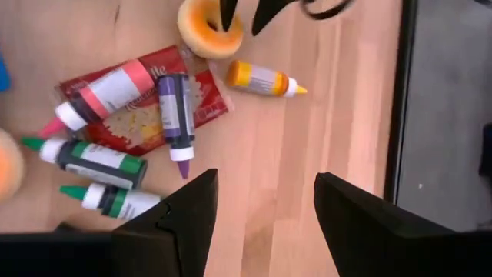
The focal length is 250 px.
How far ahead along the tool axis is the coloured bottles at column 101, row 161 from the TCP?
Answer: 132 millimeters.
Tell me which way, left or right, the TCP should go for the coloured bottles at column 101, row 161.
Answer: Left.
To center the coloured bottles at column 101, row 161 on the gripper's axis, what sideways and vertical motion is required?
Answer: Left by 156 millimeters, down by 55 millimeters.
